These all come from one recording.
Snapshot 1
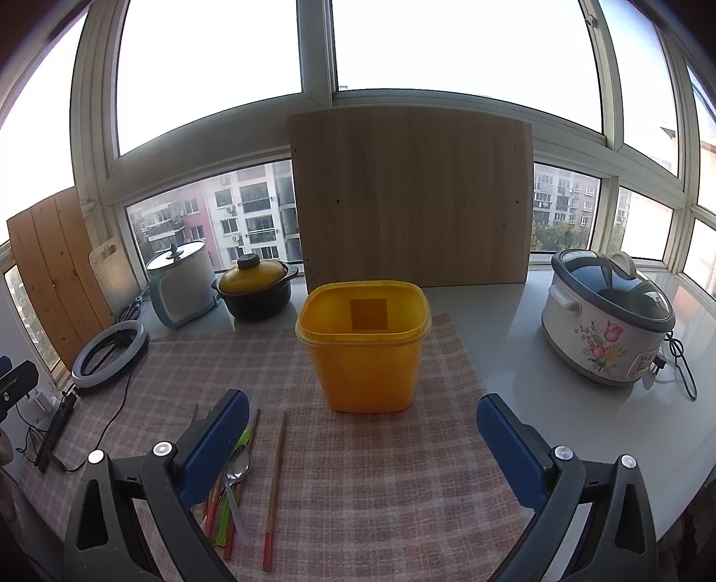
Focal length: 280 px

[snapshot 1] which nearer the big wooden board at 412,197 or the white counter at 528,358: white counter
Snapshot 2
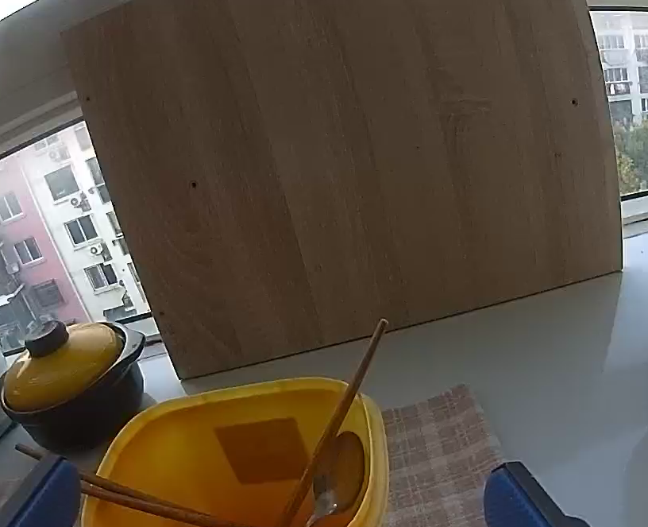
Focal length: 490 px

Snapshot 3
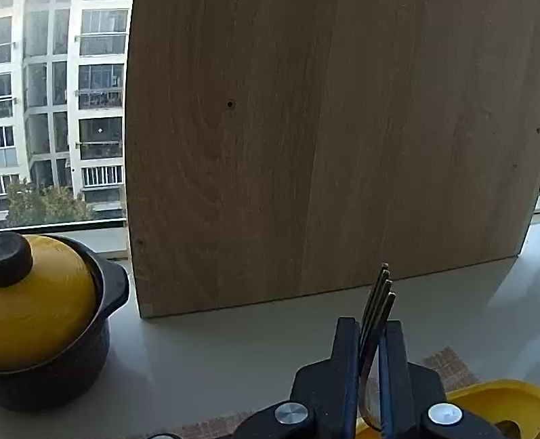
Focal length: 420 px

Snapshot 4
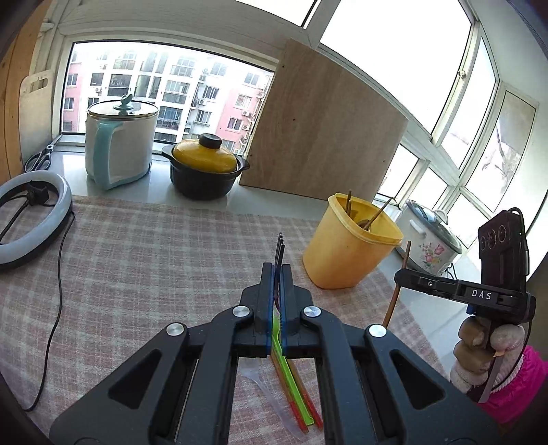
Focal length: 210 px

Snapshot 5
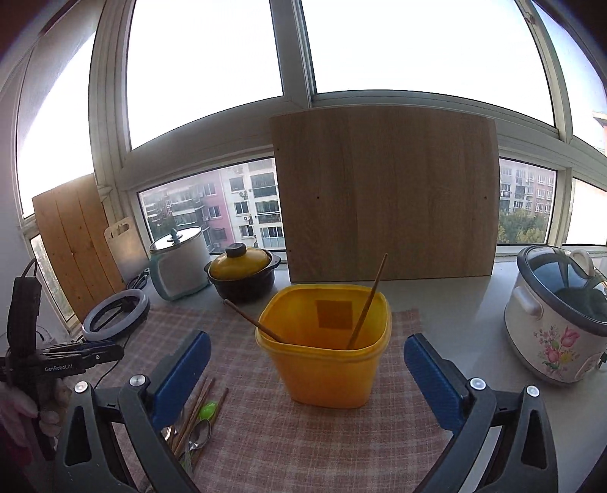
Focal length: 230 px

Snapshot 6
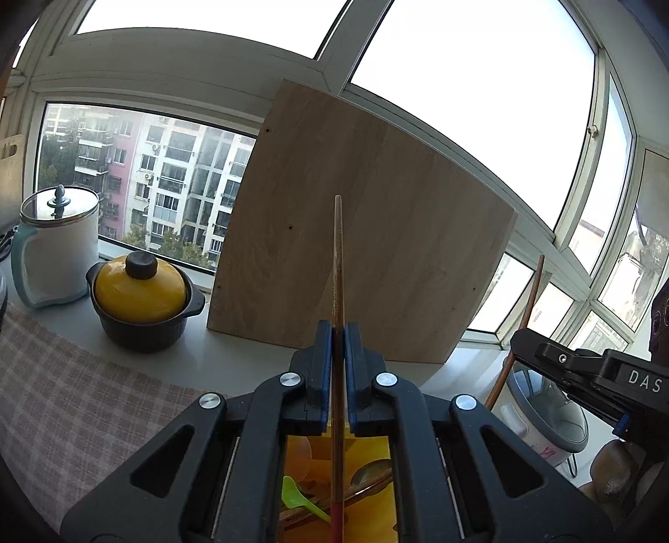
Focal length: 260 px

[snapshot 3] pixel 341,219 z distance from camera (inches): 16.9
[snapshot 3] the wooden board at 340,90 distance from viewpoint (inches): 14.4
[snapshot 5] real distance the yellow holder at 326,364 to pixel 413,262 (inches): 15.9
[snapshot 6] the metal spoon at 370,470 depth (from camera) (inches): 7.3
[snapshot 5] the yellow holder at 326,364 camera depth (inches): 8.3
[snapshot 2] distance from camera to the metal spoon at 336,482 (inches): 9.5
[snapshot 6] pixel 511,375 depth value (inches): 13.1
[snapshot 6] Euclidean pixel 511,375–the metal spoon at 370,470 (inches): 12.0
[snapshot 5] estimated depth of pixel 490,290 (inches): 17.1
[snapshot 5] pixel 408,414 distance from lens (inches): 9.6
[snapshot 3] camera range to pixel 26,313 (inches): 10.5
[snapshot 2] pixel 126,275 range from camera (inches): 25.1
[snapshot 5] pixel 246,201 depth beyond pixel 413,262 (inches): 6.3
